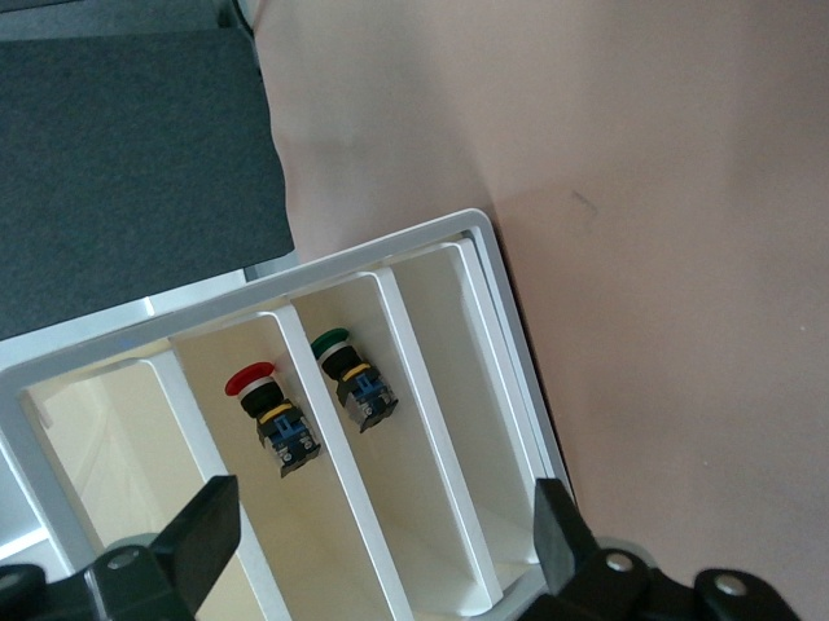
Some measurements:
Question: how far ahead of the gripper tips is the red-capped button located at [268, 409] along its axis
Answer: 18.5 cm

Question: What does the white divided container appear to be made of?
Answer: Smooth plastic

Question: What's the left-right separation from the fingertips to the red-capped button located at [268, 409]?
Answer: left: 9.5 cm

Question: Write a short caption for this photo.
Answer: Two push buttons in a divided white bin

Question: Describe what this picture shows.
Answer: A view between two black gripper fingers shows a white divided bin holding a red-capped and a green-capped push button in separate compartments, with a dark grey panel and a pinkish-beige surface beside it.

